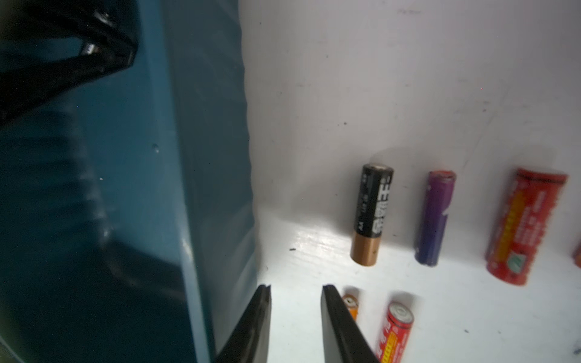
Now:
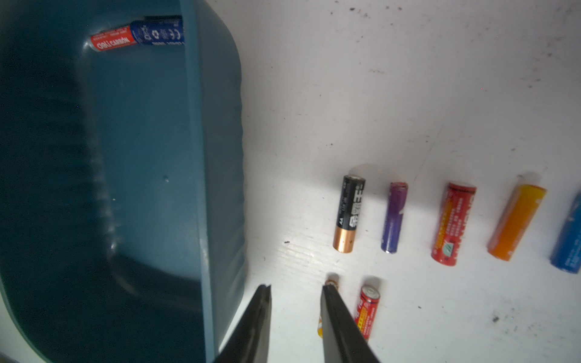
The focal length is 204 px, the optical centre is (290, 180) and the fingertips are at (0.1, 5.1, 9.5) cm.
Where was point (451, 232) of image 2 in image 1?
[523, 240]
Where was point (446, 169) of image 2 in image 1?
[513, 150]
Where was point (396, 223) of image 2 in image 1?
[437, 227]
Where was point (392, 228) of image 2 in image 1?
[432, 235]
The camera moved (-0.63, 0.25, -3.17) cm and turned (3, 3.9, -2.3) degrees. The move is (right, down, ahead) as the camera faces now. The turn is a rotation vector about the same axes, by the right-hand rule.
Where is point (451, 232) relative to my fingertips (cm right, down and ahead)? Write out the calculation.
In image 1: (523, 240)
Lens distortion: small
With the camera's turn undone = (523, 240) rotated by (-3, -3.9, 2.3) degrees = (494, 256)
Shift in x = 494 - 451 = 43 px
Pixels from centre = 494 - 290 = 204 px
Depth = (focal length * move right - pixels from centre * move ahead) / shift = (204 * (-0.63) - 204 * (-3.17)) / 43 = (-128.52 - (-646.68)) / 43 = 518.16 / 43 = 12.1 cm
Right of the camera: about 9.6 cm
Down from the camera: about 2.9 cm
From the fingertips = (right, down, depth) - fingertips = (9.6, 2.9, 12.1) - (0.1, 5.1, 9.5) = (9.5, -2.2, 2.6) cm
Between the fingers? no
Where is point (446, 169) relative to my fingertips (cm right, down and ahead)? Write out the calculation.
In image 1: (513, 150)
Lens distortion: small
With the camera's turn undone = (513, 150) rotated by (-3, -3.9, 2.3) degrees = (484, 171)
Shift in x = 484 - 446 = 38 px
Pixels from centre = 484 - 290 = 194 px
Depth = (focal length * move right - pixels from centre * move ahead) / shift = (204 * (-0.63) - 194 * (-3.17)) / 38 = (-128.52 - (-614.98)) / 38 = 486.46 / 38 = 12.8 cm
Right of the camera = (x - centre x) * depth / focal length = (446 - 290) * 12.8 / 204 = 9.8 cm
Down from the camera = (y - centre y) * depth / focal length = (169 - 180) * 12.8 / 204 = -0.7 cm
From the fingertips = (right, down, depth) - fingertips = (9.8, -0.7, 12.8) - (0.1, 5.1, 9.5) = (9.7, -5.8, 3.3) cm
Between the fingers? no
